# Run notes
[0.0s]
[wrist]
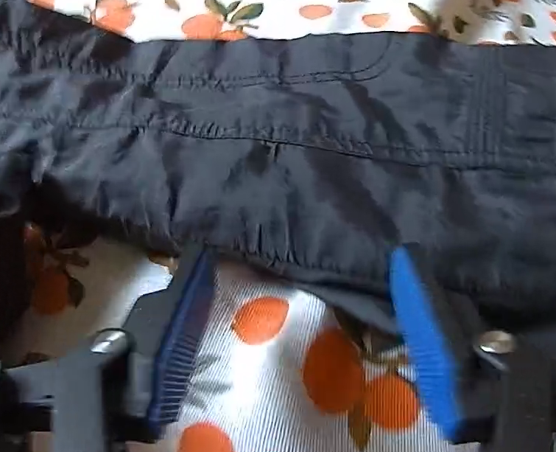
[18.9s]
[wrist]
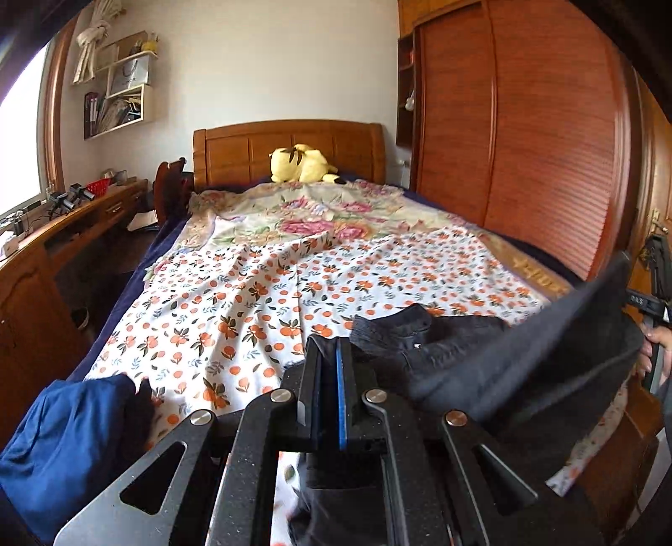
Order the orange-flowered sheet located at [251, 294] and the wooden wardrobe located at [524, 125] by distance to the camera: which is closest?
orange-flowered sheet
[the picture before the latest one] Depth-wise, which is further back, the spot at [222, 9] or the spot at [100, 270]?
spot at [222, 9]
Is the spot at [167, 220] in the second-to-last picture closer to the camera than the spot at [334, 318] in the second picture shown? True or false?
true
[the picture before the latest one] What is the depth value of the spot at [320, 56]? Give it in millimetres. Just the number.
192
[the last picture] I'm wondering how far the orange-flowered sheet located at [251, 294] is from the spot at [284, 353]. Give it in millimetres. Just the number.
197
